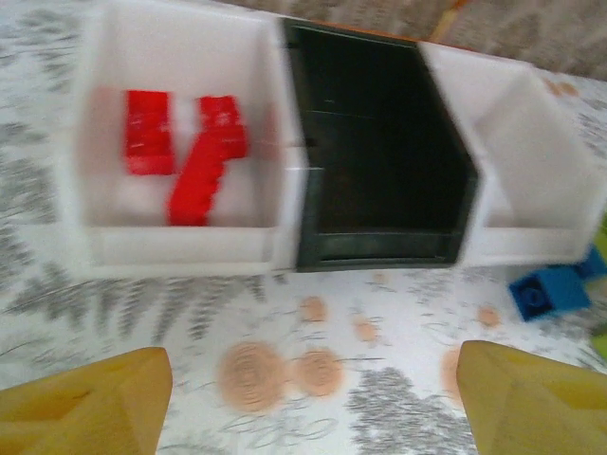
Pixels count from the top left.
need to line the fingers up with the blue square brick seen at (542, 294), which way, left or right? Reply in plain English.
Right for the blue square brick seen at (542, 294).

How far in front of the tool tip does the blue square brick seen at (542, 294) sit along the tool axis, ignoring sideways offset? Reply in plain English.
155 mm ahead.

